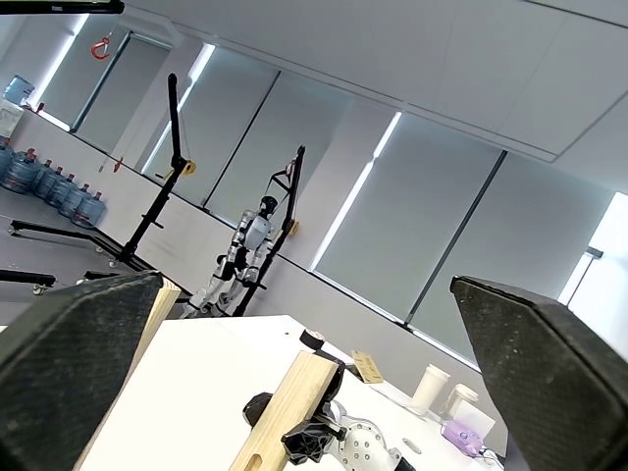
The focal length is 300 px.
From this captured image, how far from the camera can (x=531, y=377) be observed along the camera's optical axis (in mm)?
64

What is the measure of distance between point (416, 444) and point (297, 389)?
732 mm

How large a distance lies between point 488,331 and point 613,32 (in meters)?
1.971

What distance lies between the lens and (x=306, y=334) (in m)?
1.199

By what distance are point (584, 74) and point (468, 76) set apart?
24.15 inches

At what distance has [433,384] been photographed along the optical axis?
1.093 m

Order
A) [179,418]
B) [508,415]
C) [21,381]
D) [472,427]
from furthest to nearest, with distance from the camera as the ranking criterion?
[472,427], [179,418], [508,415], [21,381]

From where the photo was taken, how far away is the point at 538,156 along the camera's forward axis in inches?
85.92

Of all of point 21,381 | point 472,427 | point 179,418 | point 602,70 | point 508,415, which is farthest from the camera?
point 602,70

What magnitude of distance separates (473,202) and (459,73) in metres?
1.005

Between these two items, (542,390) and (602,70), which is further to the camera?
(602,70)

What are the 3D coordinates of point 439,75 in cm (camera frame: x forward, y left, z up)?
(203.6, -85.3, 123.8)

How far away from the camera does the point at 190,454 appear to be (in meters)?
0.412

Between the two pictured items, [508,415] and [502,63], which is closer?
[508,415]

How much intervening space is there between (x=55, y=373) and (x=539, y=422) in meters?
0.093

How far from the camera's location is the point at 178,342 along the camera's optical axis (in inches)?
26.67

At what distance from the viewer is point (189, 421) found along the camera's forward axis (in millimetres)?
474

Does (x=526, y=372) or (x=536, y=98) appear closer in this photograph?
(x=526, y=372)

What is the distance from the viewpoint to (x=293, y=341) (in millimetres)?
1127

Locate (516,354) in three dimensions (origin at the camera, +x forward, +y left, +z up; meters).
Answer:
(0.069, -0.047, -0.023)

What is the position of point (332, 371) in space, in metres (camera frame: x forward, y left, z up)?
(0.314, -0.019, -0.121)

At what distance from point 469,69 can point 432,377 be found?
1.867m

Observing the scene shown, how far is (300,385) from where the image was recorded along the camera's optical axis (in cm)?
30.9
